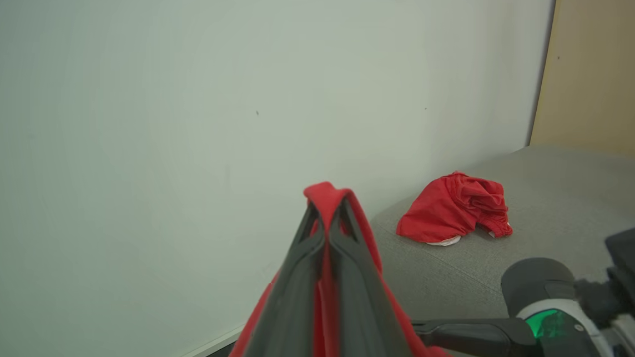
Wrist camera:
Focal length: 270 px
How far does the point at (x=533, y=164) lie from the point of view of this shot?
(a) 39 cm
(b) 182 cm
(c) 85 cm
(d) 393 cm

(c) 85 cm

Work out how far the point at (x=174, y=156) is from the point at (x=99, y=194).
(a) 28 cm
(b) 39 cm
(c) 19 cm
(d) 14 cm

(d) 14 cm

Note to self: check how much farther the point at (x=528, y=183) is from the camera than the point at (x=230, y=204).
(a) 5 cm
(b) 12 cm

(b) 12 cm

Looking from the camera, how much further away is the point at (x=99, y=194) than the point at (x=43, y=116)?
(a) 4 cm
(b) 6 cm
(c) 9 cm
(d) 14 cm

(b) 6 cm

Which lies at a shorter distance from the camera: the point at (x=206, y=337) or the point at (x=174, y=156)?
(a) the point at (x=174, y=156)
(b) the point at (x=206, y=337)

(a) the point at (x=174, y=156)

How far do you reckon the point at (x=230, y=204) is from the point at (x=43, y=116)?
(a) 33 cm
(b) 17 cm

(a) 33 cm

